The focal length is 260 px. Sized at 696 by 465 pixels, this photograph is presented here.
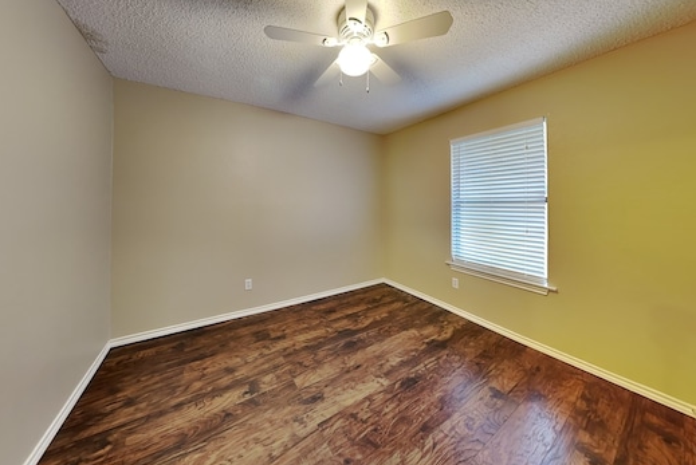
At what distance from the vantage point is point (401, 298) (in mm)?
3474

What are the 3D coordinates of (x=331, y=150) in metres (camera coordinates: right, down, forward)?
(-0.23, -1.13, 3.39)

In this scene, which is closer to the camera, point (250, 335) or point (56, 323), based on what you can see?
point (56, 323)

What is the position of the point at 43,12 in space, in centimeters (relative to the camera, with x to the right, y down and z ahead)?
(-156, -113, 118)

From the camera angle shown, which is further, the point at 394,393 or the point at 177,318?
the point at 177,318

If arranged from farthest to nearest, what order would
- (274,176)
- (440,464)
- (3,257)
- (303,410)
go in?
1. (274,176)
2. (303,410)
3. (440,464)
4. (3,257)

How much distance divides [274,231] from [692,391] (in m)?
3.35

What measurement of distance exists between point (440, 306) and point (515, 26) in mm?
2716

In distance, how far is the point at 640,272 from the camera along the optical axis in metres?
1.82

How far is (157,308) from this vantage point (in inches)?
94.8

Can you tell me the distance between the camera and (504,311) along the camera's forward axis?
2587 mm

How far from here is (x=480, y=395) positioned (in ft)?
5.91

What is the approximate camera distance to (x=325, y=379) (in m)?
1.92

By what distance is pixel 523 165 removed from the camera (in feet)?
7.73

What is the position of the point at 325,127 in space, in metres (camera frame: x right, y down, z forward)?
(-0.32, -1.41, 3.30)

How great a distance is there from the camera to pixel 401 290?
12.4 ft

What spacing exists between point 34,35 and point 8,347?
4.74ft

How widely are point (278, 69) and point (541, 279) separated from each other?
9.32 feet

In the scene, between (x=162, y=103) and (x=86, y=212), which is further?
(x=162, y=103)

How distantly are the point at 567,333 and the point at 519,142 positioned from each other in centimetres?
164

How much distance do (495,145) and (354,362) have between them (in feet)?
7.90

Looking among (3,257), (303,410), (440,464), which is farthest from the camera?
(303,410)

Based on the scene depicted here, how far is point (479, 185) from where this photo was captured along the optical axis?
2.76m
